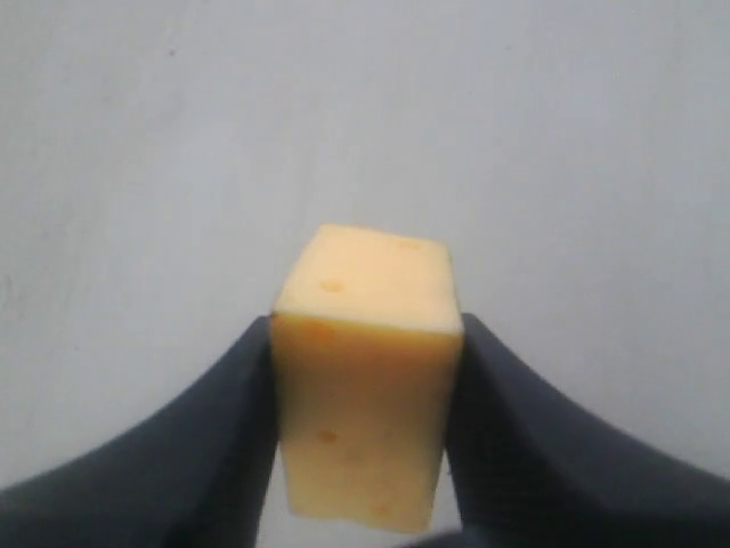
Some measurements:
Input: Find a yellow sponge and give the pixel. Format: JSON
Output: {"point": [365, 434]}
